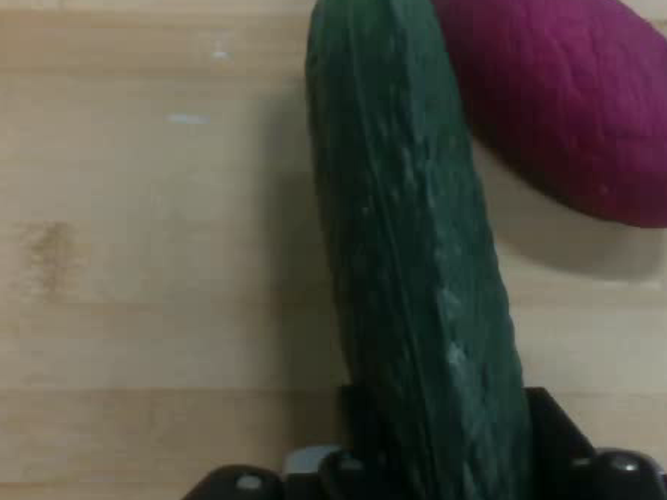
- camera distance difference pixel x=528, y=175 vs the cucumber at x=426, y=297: 97 mm
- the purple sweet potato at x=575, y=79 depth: 224 mm
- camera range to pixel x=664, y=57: 228 mm
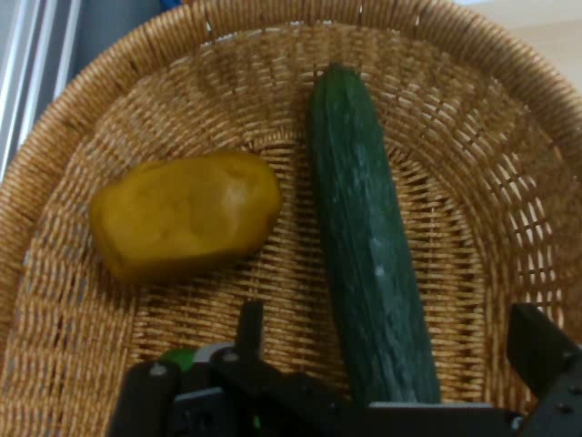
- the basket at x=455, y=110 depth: 256 mm
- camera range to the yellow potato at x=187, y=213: 246 mm
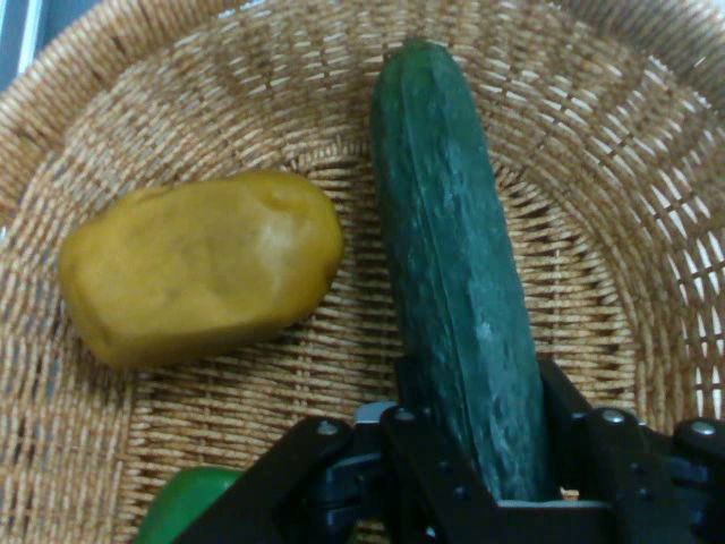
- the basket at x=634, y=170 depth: 220 mm
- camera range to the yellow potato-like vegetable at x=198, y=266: 207 mm
